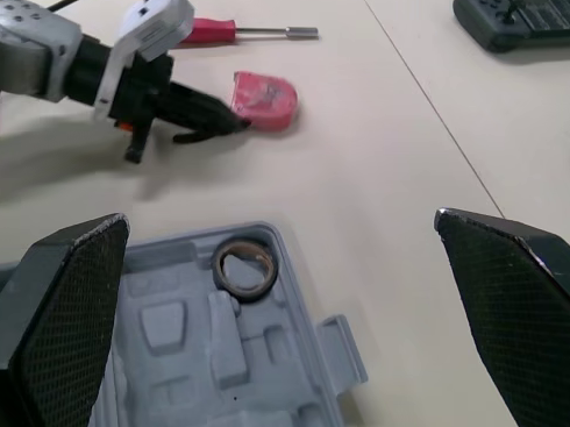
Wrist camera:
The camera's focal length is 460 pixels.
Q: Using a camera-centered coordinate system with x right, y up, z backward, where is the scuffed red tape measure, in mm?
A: (18, 75, -399)
